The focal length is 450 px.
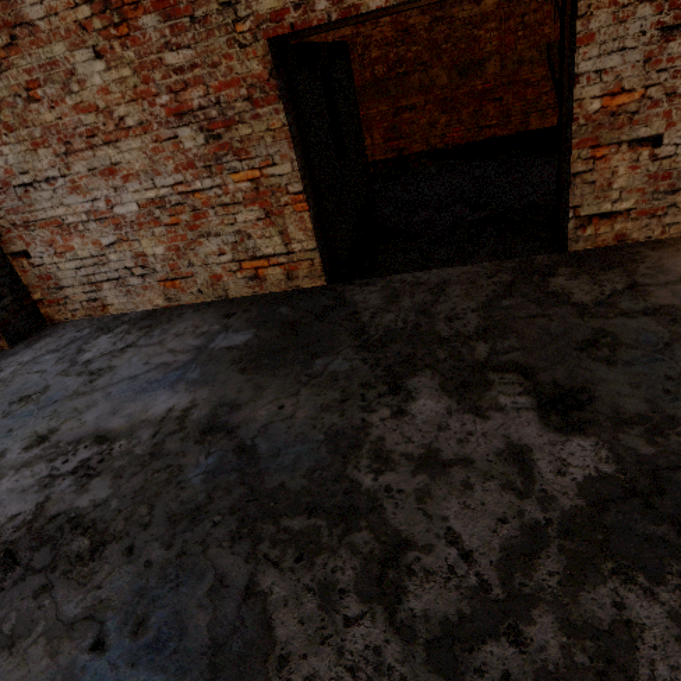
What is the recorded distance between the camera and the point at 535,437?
2.24 meters

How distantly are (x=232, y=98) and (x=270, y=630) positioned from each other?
161 inches

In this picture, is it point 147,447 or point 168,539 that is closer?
point 168,539

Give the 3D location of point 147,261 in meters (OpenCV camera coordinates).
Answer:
(-2.12, -0.85, 5.02)

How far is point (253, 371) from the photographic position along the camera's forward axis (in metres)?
3.47

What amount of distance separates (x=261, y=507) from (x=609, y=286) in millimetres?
3056

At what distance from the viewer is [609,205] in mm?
3975

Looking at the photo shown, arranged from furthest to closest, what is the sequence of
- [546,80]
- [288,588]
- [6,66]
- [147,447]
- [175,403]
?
[546,80]
[6,66]
[175,403]
[147,447]
[288,588]

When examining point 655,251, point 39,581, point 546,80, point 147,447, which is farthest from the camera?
point 546,80

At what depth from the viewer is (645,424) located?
7.04 ft

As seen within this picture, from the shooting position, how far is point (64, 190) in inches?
188

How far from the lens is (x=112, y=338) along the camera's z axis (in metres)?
4.75

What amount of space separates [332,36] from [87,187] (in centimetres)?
924

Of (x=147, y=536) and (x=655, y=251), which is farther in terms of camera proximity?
(x=655, y=251)

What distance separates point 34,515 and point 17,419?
1.40 meters

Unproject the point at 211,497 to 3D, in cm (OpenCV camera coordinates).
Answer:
(-68, 84, 237)

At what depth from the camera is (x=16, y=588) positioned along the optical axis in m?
2.13

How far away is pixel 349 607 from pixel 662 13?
176 inches

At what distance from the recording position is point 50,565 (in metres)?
2.20

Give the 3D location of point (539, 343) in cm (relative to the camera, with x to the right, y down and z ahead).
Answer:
(134, 3, 296)

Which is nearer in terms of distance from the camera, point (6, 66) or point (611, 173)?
point (611, 173)

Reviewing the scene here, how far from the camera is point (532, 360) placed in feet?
9.24

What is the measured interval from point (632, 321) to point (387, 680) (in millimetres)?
2682
